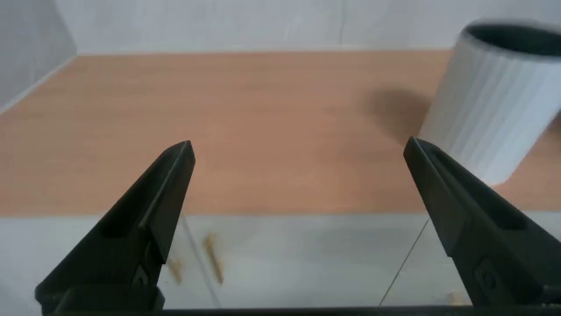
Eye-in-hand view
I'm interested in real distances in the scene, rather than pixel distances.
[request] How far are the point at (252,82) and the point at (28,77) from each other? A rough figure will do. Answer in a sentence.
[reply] distance from the point at (252,82) to the point at (28,77) is roughly 0.55 m
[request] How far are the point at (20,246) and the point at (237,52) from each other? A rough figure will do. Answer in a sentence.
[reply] distance from the point at (20,246) to the point at (237,52) is roughly 0.66 m
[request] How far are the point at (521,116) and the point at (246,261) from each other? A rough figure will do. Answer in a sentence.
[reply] distance from the point at (521,116) to the point at (246,261) is roughly 0.46 m
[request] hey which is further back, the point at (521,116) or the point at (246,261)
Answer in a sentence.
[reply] In this photo, of the point at (521,116) and the point at (246,261), the more distant one is the point at (246,261).
